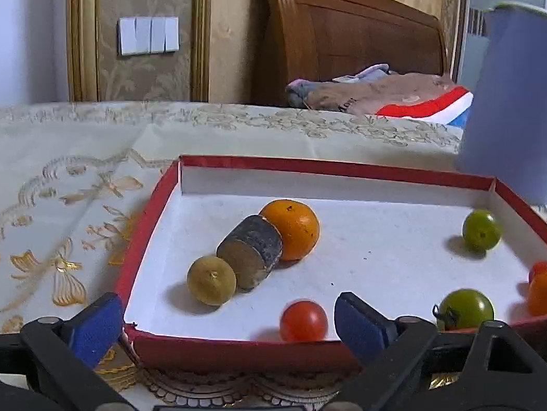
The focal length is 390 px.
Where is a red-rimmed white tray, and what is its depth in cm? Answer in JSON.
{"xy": [390, 247], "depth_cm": 27.4}
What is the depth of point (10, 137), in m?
0.460
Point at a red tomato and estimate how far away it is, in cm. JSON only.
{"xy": [304, 322], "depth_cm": 16.9}
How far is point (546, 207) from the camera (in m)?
0.359
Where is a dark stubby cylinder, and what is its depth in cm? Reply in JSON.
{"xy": [252, 249], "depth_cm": 21.7}
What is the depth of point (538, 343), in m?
0.166
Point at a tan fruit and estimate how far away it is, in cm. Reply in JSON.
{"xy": [211, 280], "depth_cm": 20.7}
